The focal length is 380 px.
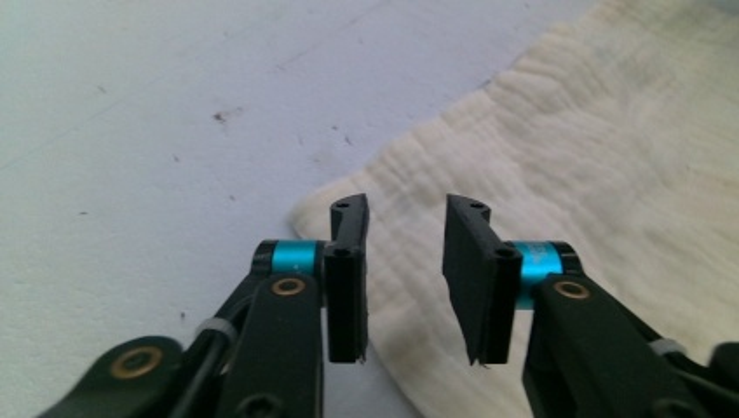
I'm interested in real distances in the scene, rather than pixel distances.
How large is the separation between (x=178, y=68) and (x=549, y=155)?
18.3cm

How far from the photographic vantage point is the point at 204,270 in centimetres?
13.6

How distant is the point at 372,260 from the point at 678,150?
16.3 cm

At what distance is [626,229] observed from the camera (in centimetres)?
15.9

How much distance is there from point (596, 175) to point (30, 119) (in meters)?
0.253

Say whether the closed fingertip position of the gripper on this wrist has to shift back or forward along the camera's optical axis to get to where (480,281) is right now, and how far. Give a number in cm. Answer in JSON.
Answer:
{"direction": "back", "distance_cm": 3.6}

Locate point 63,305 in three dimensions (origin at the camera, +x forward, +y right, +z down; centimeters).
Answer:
(12.6, -10.3, 3.3)

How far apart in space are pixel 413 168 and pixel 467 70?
73 mm

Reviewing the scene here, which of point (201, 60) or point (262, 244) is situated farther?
point (201, 60)

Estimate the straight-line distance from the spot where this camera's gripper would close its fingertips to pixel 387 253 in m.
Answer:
0.033

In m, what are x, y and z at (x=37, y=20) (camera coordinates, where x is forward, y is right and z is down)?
(0.195, -0.172, -0.098)

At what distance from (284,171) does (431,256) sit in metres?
0.070

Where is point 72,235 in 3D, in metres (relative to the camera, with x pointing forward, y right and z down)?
(0.138, -0.110, 0.010)

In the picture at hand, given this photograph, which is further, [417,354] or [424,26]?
[424,26]

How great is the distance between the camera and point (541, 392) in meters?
0.070

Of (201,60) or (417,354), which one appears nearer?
(417,354)

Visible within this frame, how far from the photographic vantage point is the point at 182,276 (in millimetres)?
134

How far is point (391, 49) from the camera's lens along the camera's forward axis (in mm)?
204

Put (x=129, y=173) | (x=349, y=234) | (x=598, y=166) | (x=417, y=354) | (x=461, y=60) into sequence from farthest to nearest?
(x=461, y=60) → (x=598, y=166) → (x=129, y=173) → (x=417, y=354) → (x=349, y=234)

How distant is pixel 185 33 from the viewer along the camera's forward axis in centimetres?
19.8

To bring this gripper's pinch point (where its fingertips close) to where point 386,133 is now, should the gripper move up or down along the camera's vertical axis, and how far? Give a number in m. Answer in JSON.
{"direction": "up", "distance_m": 0.042}

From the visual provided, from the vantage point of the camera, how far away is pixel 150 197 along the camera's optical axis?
0.149 metres

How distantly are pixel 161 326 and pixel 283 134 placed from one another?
0.295ft

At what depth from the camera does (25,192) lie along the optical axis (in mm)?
146

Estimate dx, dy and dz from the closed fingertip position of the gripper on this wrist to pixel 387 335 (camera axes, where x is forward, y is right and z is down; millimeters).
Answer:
(16, -3, 36)

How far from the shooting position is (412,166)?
166 millimetres

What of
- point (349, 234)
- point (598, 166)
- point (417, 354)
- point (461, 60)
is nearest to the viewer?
point (349, 234)
